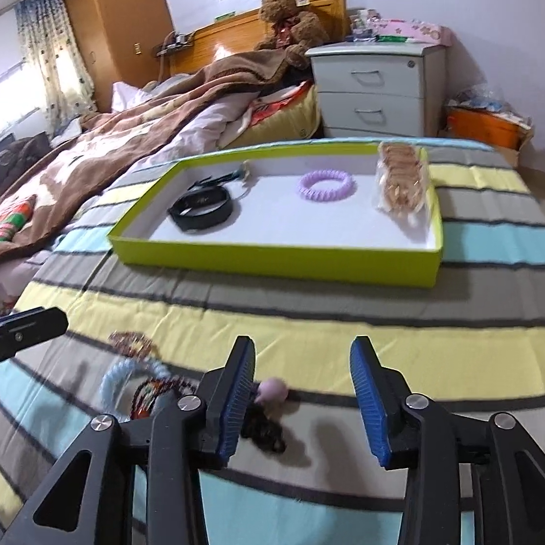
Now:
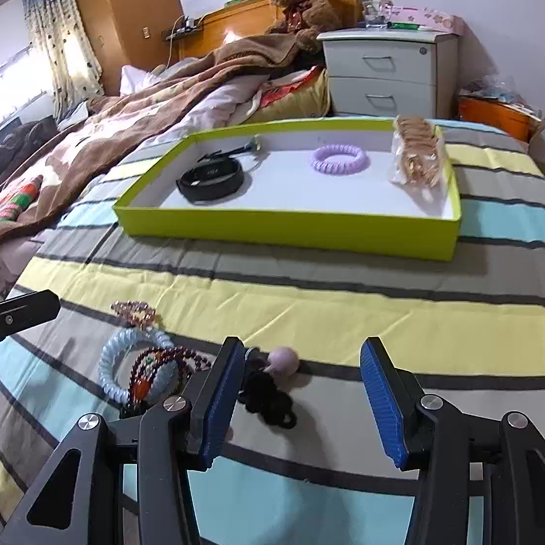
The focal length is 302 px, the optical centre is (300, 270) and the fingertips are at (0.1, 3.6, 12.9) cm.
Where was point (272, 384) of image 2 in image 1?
[262, 413]
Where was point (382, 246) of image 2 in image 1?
[366, 276]
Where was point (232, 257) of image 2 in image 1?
[223, 287]
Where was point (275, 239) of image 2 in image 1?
[263, 270]
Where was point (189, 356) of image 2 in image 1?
[185, 386]
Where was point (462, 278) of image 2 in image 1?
[445, 304]
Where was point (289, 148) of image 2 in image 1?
[277, 174]
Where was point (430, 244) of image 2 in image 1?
[413, 273]
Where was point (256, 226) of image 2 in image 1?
[245, 258]
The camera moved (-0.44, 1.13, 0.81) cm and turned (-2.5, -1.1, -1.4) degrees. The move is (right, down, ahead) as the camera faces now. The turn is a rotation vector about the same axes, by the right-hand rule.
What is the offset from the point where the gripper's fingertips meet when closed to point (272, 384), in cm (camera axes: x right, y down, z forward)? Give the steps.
Match in image 1: (262, 413)
Lens distortion: too large to triangulate
Depth ≈ 12.3 cm
Right of the camera ≈ -1.2 cm
Down from the camera ≈ 4.9 cm
From the fingertips = (right, down, depth) − fingertips = (-1.2, 4.9, 12.3) − (0.1, 3.6, 12.9) = (-1.3, 1.3, -0.6) cm
Would the fingertips close on that exact spot? maybe
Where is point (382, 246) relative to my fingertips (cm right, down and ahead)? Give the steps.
Match in image 1: (366, 276)
Lens distortion: small
Without the rotation = (366, 276) rotated by (2.5, 1.1, 1.4) degrees = (372, 265)
Disparity in y = 265 − 246 = 19 px
Pixels from centre = 265 − 270 = -5 px
Depth = (focal length × move down − pixels from centre × move ahead) ÷ disparity = (302 × 1.13 − (-5) × 0.81) ÷ 19 = (341.26 − (-4.05)) ÷ 19 = 345.31 ÷ 19 = 18.2 cm
Right of the camera ≈ 5.1 cm
Down from the camera ≈ -1.5 cm
From the fingertips = (right, down, depth) − fingertips = (5.1, -1.5, 18.2) − (0.1, 3.6, 12.9) = (5.0, -5.1, 5.3) cm
Would the fingertips close on that exact spot? no
